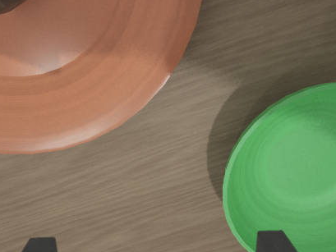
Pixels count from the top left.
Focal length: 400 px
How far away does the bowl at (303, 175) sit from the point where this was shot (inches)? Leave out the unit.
11.9
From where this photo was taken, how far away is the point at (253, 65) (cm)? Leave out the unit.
27.2
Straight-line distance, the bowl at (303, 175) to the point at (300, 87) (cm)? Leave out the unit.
6.8
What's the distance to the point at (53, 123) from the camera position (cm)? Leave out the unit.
26.4
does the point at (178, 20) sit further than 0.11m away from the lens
Yes
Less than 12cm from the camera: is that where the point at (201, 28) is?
No
